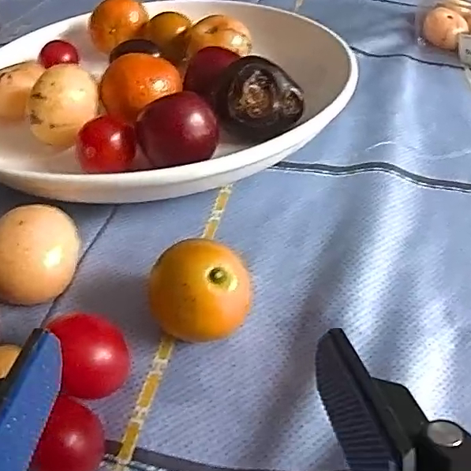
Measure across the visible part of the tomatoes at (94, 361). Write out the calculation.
True size ~ 3.0 cm
Edges: (82, 311), (103, 397)
Size in the image = sqrt((103 - 82)**2 + (397 - 311)**2) = 89 px
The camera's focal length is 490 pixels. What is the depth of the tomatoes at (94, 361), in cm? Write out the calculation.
Depth = focal length * true size / size in the image = 490 * 3.0 / 89 = 16.5 cm
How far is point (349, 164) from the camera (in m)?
0.249
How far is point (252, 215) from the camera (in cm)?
22.7
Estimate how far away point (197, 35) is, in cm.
30.6
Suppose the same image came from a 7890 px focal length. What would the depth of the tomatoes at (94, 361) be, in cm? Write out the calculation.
Depth = focal length * true size / size in the image = 7890 * 3.0 / 89 = 266.0 cm
